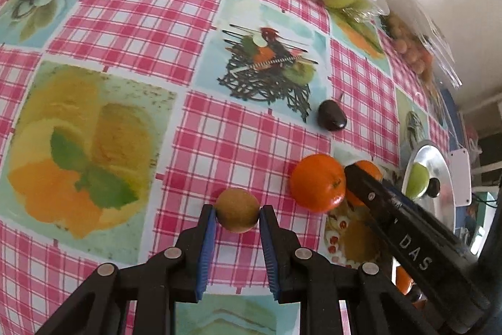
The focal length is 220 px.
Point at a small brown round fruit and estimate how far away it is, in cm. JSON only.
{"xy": [237, 205], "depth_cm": 12.0}
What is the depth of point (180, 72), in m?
0.149
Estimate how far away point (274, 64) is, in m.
0.179
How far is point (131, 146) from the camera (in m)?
0.129
